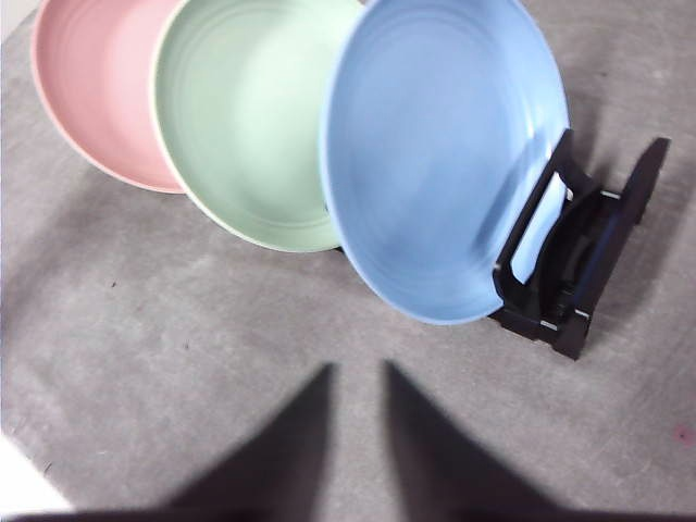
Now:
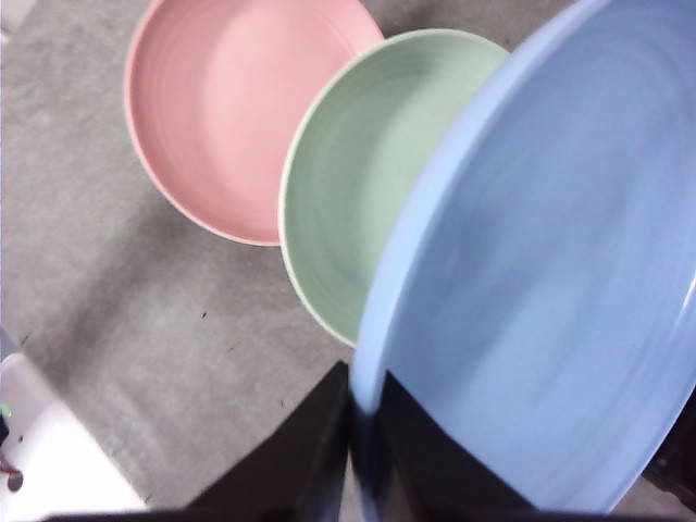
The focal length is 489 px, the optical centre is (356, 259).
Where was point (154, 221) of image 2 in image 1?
[72, 215]
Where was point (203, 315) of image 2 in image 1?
[113, 285]
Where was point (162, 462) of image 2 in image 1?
[64, 429]
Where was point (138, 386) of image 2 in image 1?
[45, 362]
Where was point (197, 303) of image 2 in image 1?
[107, 276]
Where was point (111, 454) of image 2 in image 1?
[12, 433]
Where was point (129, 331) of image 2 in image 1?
[40, 313]
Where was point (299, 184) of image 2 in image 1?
[170, 80]
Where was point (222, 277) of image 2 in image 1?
[132, 249]
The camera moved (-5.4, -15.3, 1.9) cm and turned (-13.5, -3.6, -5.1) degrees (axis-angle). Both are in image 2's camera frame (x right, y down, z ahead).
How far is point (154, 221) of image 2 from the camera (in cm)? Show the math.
In image 1: (72, 215)
Lens distortion: small
With the camera's turn undone = (72, 215) rotated by (13.5, 3.6, 5.1) degrees = (108, 73)
Shift in y = 73 − 221 = -148 px
Pixels from centre = 73 − 259 = -186 px
Depth = (focal length × move down − pixels from centre × move ahead) / shift = (489 × (-15.3) − (-186) × 1.9) / (-148) = (-7481.7 − (-353.4)) / (-148) = -7128.3 / (-148) = 48.2 cm
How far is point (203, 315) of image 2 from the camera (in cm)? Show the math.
In image 1: (113, 285)
Lens distortion: small
With the camera's turn undone = (113, 285) rotated by (13.5, 3.6, 5.1) degrees = (150, 149)
Shift in y = 149 − 315 = -166 px
Pixels from centre = 149 − 259 = -110 px
Depth = (focal length × move down − pixels from centre × move ahead) / shift = (489 × (-15.3) − (-110) × 1.9) / (-166) = (-7481.7 − (-209)) / (-166) = -7272.7 / (-166) = 43.8 cm
